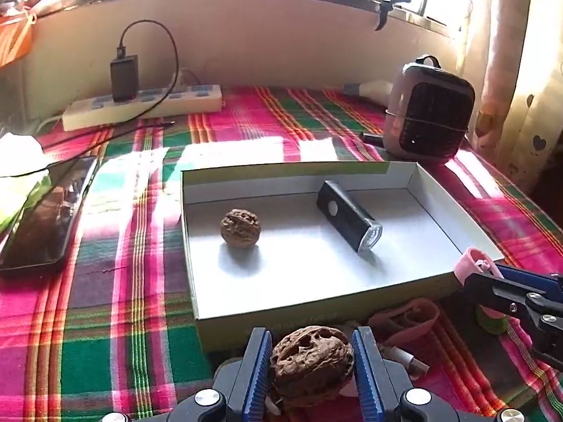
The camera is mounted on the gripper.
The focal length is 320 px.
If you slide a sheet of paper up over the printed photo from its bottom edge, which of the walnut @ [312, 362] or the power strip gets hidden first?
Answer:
the walnut
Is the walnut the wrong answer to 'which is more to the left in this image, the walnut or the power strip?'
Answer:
yes
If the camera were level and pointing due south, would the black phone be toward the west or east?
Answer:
east
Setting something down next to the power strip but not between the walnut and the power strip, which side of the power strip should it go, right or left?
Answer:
left
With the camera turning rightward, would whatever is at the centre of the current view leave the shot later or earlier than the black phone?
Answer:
later
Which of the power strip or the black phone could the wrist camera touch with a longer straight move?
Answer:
the power strip
